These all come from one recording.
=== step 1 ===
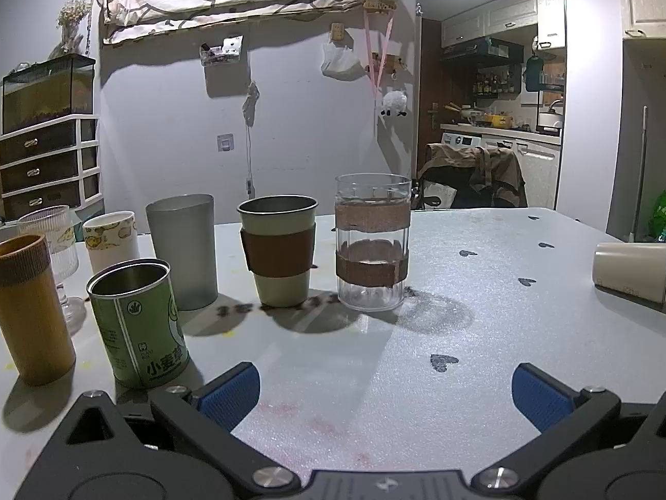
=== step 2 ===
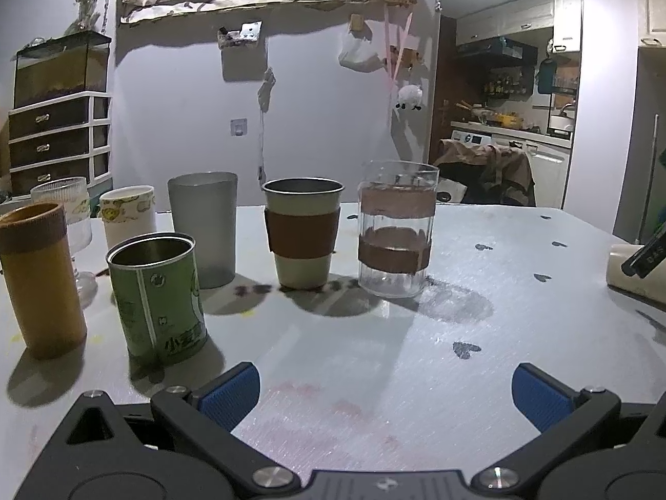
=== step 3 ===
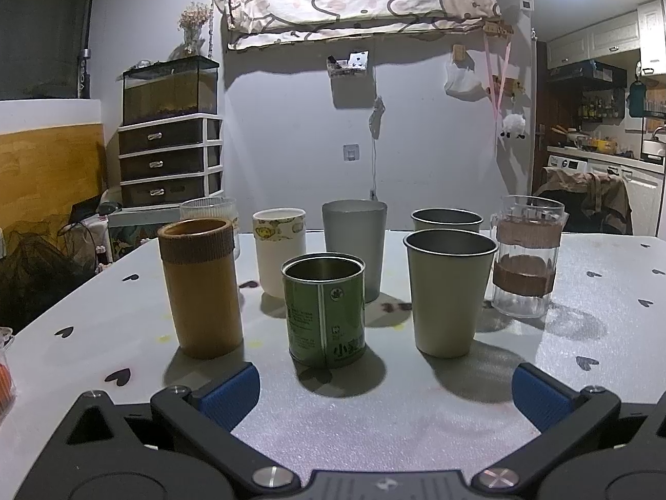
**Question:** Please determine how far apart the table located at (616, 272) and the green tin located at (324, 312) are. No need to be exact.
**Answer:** 51 centimetres.

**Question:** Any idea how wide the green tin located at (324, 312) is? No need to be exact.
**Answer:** 7 centimetres.

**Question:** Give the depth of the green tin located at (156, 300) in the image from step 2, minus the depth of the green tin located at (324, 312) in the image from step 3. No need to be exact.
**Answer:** -8 centimetres.

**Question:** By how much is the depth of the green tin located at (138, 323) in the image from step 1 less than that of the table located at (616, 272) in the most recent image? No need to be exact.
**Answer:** 33 centimetres.

